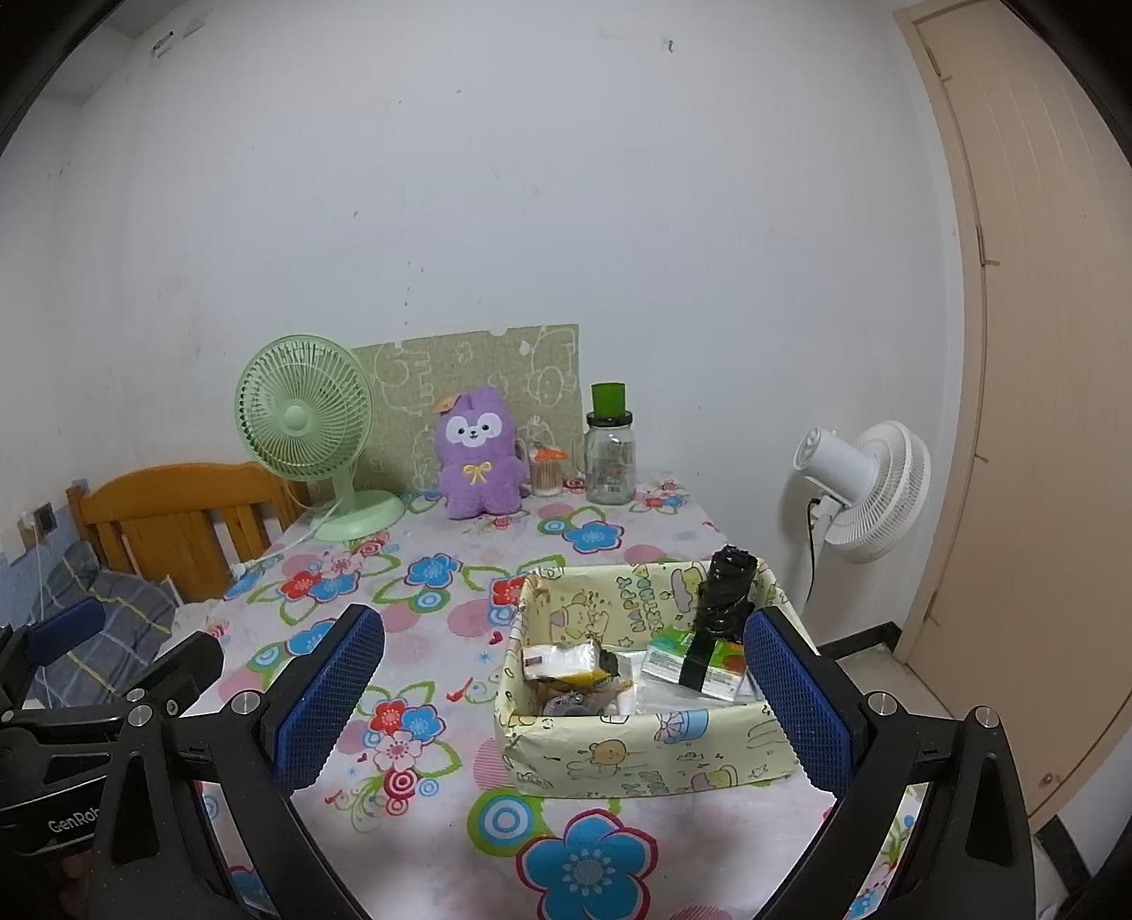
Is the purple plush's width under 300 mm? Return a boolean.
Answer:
true
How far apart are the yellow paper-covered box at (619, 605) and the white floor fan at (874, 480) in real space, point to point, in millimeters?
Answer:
~622 mm
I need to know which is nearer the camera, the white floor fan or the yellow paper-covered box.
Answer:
the yellow paper-covered box
